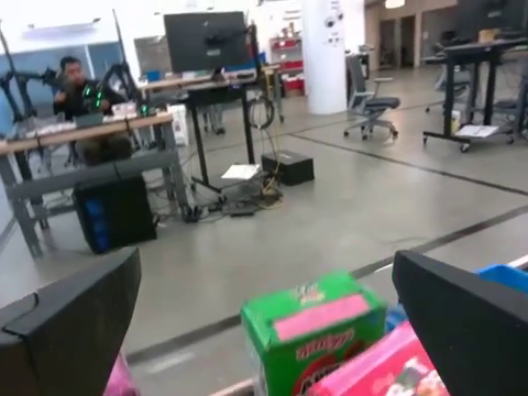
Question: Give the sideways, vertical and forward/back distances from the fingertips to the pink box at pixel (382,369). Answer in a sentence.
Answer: You'd move 53mm to the right, 65mm down and 23mm forward.

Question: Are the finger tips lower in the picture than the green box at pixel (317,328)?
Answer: No.

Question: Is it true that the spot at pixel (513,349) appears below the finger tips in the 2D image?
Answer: Yes.

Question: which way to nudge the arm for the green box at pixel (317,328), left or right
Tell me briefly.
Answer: Right for the green box at pixel (317,328).

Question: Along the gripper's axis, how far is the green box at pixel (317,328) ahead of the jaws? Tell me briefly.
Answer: 57mm.

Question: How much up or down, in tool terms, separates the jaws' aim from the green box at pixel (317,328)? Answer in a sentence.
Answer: That's 71mm down, gripper frame.

